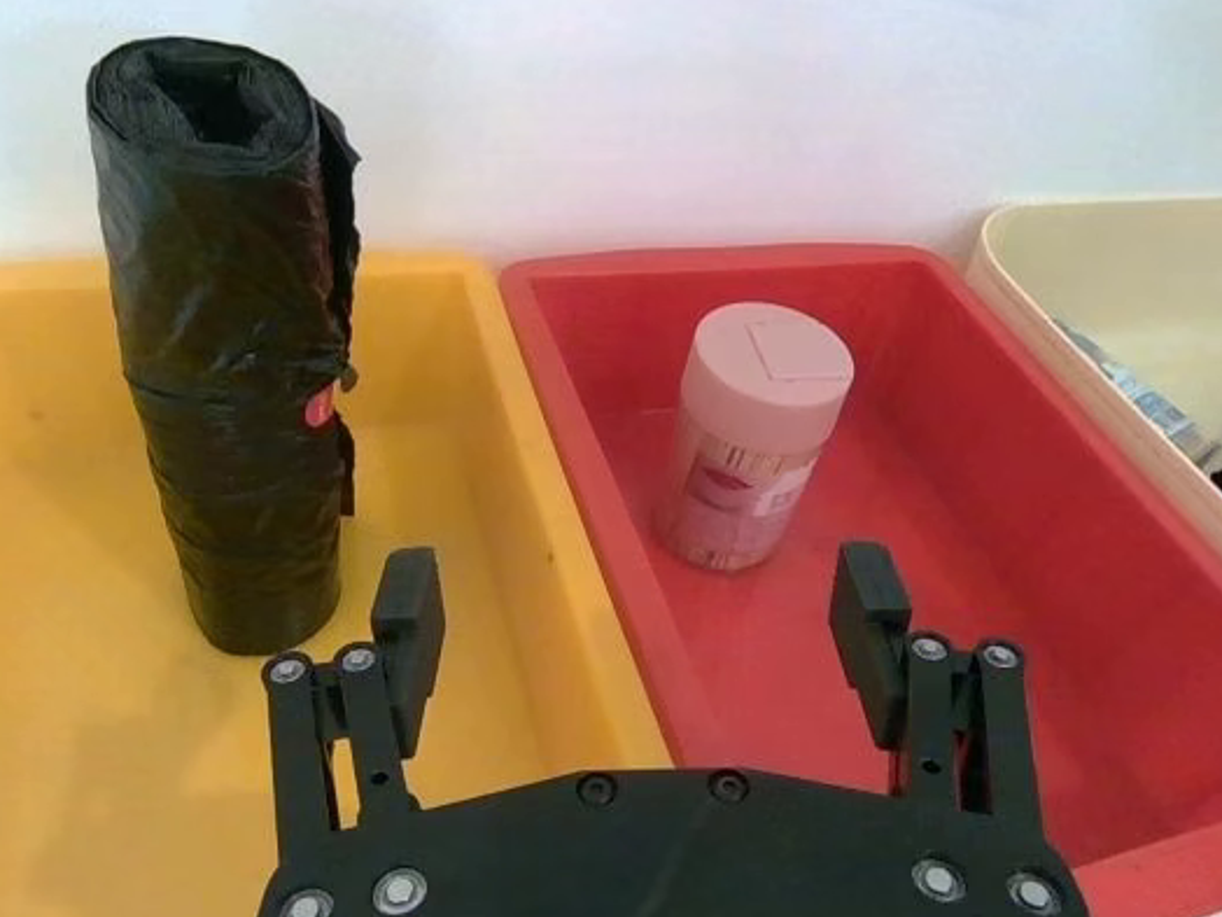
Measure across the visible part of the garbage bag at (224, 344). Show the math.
Real size ~ 4.9 cm
Endpoints: (123, 357), (350, 329)
Apparent size = sqrt((350 - 123)**2 + (357 - 329)**2) = 229 px
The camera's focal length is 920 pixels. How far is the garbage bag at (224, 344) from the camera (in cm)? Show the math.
Distance from the camera = focal length * real size / apparent size = 920 * 4.9 / 229 = 19.7 cm
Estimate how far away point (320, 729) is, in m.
0.149
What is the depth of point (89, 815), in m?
0.237
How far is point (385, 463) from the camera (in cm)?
34.1
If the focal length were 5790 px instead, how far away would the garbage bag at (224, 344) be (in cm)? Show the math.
Distance from the camera = focal length * real size / apparent size = 5790 * 4.9 / 229 = 123.9 cm
